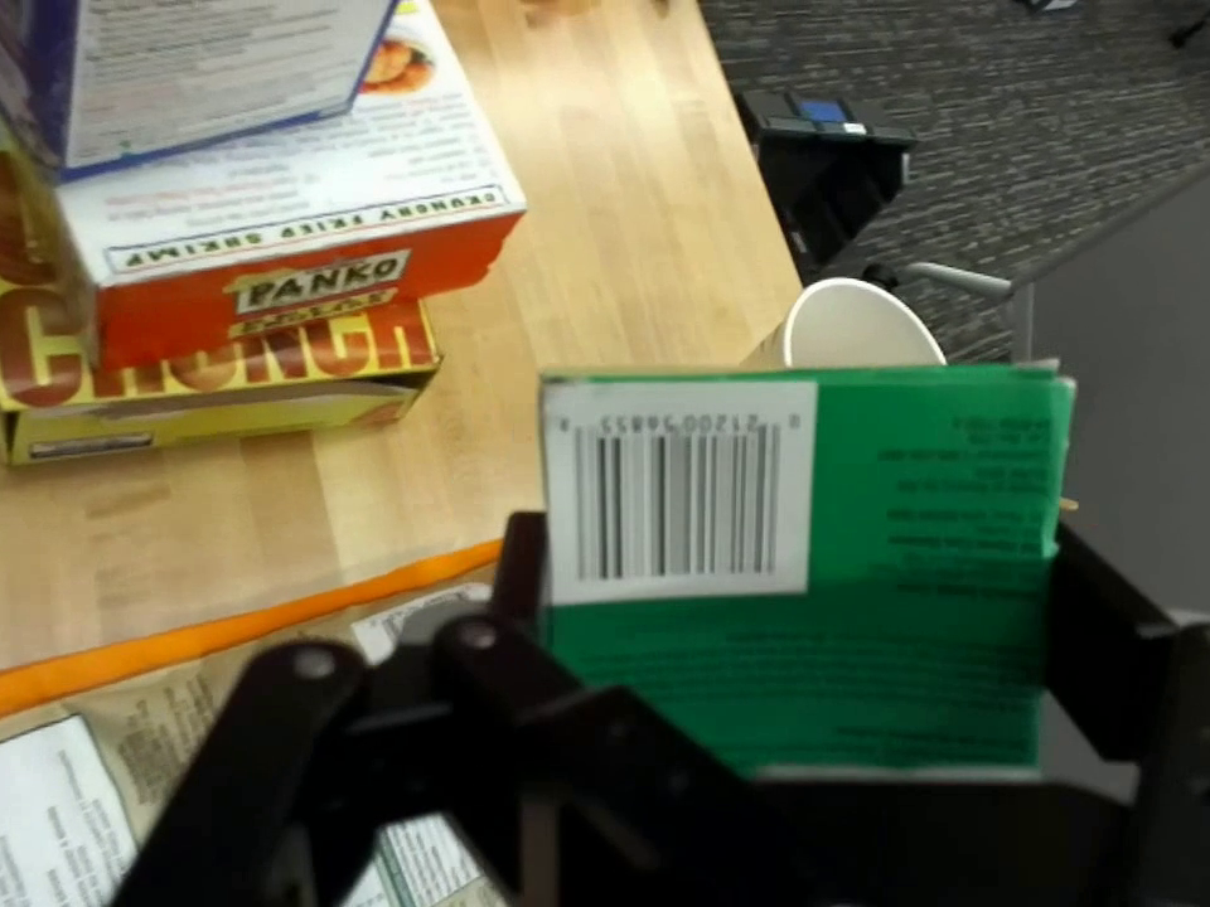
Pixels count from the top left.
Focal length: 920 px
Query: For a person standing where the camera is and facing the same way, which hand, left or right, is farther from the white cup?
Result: Left.
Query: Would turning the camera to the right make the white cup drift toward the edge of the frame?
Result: No.
